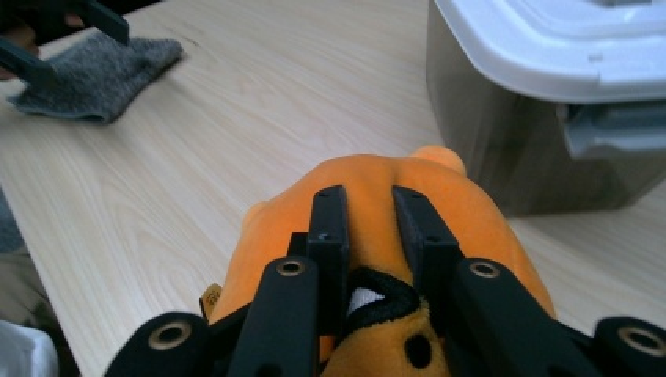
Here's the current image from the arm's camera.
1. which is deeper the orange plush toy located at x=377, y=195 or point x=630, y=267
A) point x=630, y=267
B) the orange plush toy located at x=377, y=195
A) point x=630, y=267
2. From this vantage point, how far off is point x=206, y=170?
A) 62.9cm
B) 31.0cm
B) 31.0cm
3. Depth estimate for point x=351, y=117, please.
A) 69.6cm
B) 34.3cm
B) 34.3cm
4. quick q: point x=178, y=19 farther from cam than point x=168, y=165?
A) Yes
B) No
A) Yes
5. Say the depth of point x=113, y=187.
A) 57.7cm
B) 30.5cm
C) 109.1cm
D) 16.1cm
B) 30.5cm
